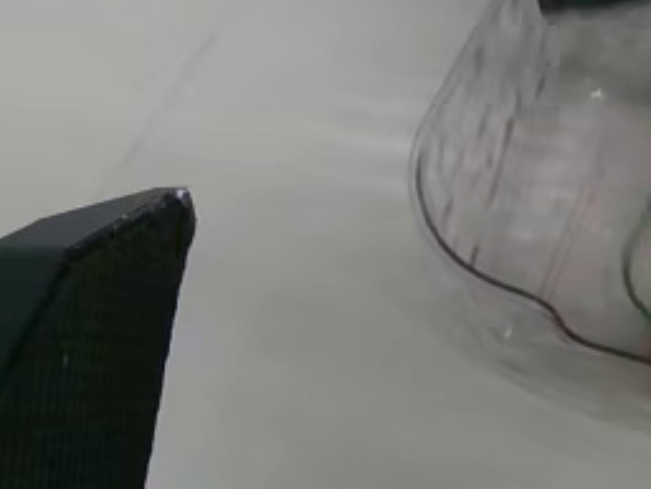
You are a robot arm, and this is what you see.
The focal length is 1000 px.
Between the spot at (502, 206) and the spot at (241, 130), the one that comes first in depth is the spot at (502, 206).
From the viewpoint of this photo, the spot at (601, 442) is 26.2 cm away.
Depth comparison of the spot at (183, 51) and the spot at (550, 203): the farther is the spot at (183, 51).
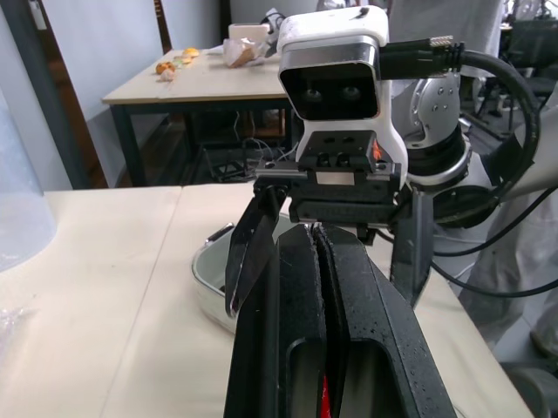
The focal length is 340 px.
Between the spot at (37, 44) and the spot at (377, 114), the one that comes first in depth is the spot at (377, 114).
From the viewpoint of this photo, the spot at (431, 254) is 14.9 cm away.
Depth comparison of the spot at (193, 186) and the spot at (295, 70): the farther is the spot at (193, 186).
